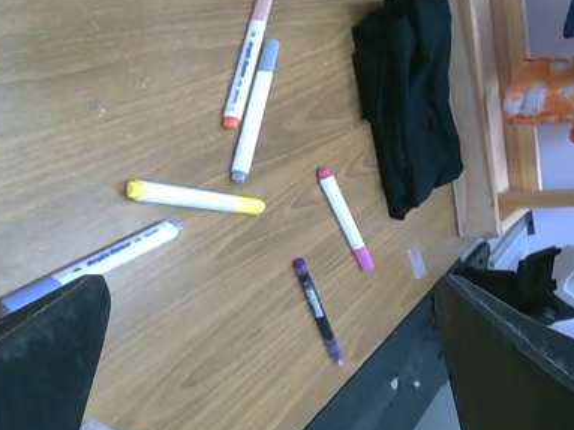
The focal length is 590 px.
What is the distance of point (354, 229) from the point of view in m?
0.56

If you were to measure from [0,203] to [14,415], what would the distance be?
23.2cm

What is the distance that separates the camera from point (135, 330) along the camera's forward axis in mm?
372

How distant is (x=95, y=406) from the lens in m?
0.35

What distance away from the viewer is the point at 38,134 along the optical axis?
0.32 metres

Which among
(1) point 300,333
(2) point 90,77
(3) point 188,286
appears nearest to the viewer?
(2) point 90,77

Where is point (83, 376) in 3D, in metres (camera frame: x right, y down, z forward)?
(-0.046, 0.037, 0.134)

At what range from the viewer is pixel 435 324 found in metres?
0.72

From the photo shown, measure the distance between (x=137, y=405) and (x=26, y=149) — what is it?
0.17 meters

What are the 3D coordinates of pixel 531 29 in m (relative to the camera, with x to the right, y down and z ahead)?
(0.386, -0.293, 0.916)

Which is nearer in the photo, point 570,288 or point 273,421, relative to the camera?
point 273,421

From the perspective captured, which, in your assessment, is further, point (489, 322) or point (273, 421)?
point (273, 421)

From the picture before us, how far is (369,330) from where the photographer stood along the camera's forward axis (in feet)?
1.97

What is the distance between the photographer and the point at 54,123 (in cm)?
33.0

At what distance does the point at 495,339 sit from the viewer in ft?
0.35

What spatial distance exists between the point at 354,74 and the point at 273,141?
0.500 ft

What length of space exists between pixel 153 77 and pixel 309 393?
30.0 centimetres

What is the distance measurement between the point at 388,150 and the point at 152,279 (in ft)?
1.02

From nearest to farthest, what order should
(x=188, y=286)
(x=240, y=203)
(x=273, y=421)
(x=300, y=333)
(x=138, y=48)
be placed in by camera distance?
(x=138, y=48) → (x=188, y=286) → (x=240, y=203) → (x=273, y=421) → (x=300, y=333)

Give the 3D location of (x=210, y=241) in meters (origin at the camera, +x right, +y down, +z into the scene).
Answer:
(-0.055, 0.019, 0.424)

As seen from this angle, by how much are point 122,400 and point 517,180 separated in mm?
758

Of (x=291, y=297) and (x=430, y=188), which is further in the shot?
(x=430, y=188)

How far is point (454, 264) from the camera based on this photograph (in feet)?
2.55
